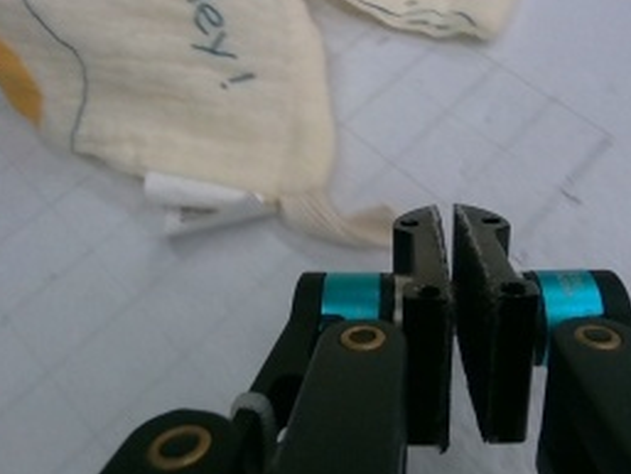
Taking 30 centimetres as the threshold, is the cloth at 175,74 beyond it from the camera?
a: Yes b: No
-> b
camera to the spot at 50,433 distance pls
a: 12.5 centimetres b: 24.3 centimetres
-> a
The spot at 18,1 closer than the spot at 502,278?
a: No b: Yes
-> a
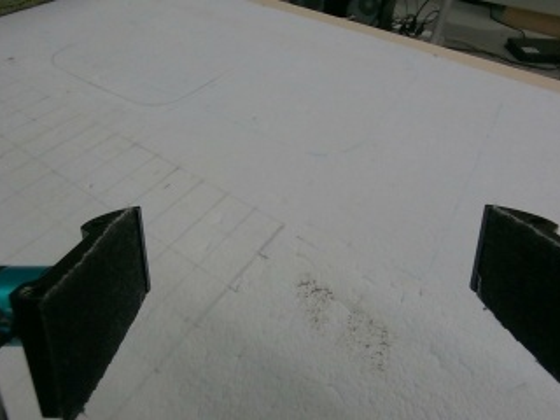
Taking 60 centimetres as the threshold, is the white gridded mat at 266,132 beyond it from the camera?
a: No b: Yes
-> a
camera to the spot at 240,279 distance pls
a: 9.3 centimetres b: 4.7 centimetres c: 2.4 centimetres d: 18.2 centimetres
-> d
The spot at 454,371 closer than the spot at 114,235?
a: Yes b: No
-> b
